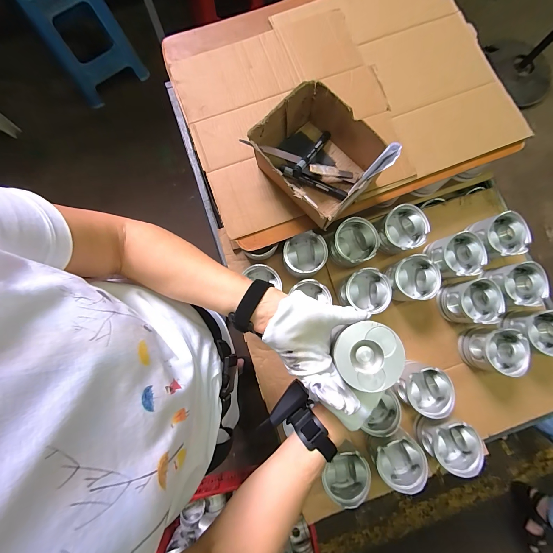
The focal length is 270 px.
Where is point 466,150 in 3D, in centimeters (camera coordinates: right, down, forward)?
(40.0, -26.4, 56.8)

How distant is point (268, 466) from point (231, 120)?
0.637 meters

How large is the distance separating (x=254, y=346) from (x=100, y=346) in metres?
0.440

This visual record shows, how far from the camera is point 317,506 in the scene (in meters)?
0.562

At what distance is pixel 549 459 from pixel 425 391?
1292mm

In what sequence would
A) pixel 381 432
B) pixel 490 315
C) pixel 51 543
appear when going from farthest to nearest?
pixel 490 315 → pixel 381 432 → pixel 51 543

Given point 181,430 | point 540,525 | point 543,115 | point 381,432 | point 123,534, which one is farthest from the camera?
point 543,115

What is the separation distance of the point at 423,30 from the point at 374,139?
0.387 metres

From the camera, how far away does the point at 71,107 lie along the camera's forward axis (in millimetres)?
1442

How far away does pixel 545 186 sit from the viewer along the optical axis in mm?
1449

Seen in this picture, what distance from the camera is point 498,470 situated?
1222 millimetres

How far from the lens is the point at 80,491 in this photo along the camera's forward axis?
0.530 ft

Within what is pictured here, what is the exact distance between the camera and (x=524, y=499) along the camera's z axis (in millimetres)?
1304

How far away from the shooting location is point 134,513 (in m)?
0.180

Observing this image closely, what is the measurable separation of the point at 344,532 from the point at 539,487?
35.20 inches

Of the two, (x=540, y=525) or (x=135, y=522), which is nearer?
(x=135, y=522)

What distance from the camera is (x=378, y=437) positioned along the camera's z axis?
1.682ft

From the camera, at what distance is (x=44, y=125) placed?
146.5 cm

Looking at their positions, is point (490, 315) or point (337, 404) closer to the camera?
point (337, 404)

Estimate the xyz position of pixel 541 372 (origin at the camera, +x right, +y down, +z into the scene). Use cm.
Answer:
(61.0, 22.1, 62.1)

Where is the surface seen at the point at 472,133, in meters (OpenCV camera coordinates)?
(0.417, -0.305, 0.575)

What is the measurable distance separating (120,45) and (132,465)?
1699 mm

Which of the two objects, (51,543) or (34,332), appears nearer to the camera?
(51,543)
